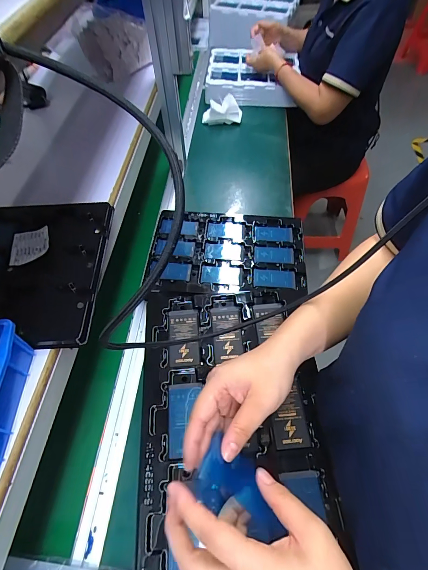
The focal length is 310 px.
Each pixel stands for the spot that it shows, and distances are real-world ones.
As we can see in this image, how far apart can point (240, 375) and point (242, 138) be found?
2.846 ft

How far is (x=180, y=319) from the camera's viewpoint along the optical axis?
0.450 meters

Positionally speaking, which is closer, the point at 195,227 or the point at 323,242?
the point at 195,227

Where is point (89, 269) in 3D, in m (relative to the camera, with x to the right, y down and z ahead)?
(-0.164, -0.020, 0.413)

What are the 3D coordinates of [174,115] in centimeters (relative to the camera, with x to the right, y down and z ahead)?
(-10.4, -44.8, 83.2)

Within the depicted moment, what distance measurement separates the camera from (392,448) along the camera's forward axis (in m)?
0.201

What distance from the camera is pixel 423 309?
195 millimetres

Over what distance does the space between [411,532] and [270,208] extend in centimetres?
66.1

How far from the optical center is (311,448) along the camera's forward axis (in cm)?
36.0

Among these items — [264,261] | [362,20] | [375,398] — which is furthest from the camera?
[362,20]

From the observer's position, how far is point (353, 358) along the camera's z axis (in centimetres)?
24.0

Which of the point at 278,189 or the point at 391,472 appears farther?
the point at 278,189

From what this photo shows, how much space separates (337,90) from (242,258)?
0.610 meters

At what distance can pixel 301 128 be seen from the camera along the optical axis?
94.2 cm

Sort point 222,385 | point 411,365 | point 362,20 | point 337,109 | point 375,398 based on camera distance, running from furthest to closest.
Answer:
point 337,109 → point 362,20 → point 222,385 → point 375,398 → point 411,365

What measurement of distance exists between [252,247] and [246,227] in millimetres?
56

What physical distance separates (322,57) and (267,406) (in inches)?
39.35

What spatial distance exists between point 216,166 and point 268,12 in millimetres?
704

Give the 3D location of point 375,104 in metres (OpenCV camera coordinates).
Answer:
(0.508, -0.568, 0.990)

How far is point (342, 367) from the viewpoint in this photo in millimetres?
259

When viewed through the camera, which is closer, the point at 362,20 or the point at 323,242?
the point at 362,20

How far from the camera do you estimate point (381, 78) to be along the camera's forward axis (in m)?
0.921

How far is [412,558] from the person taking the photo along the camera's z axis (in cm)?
18.7
